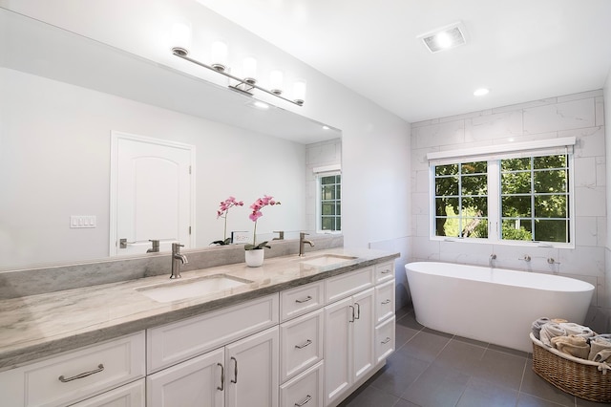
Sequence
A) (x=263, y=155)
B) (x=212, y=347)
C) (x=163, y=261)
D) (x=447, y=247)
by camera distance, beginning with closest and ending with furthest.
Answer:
(x=212, y=347), (x=163, y=261), (x=263, y=155), (x=447, y=247)

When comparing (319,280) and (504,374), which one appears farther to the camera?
(504,374)

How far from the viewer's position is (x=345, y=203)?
293 cm

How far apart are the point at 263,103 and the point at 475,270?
3171 millimetres

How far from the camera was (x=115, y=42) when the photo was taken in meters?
1.48

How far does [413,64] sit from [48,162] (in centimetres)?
262

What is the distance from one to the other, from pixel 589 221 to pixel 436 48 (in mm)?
2468

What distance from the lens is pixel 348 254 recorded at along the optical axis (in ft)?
8.02

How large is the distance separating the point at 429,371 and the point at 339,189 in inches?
66.8

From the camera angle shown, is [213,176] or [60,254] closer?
[60,254]

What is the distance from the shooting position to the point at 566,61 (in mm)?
2514

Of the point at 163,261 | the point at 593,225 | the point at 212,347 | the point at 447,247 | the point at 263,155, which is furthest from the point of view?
the point at 447,247

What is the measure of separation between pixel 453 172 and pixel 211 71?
337 cm

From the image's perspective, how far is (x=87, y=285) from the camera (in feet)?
4.55

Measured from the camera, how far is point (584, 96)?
10.2ft

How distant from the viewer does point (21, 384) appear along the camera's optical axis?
797 mm

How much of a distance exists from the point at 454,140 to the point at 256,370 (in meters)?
3.67

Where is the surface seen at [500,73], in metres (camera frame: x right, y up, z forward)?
(1.78, 1.19, 2.73)

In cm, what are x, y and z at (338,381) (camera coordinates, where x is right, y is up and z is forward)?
(21, -113, 191)

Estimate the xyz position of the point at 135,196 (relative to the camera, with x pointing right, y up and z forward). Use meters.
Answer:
(-0.88, 0.04, 1.55)

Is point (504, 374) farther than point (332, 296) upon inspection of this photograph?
Yes

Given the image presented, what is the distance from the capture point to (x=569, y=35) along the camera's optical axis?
7.01 feet

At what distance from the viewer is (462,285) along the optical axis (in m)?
3.08
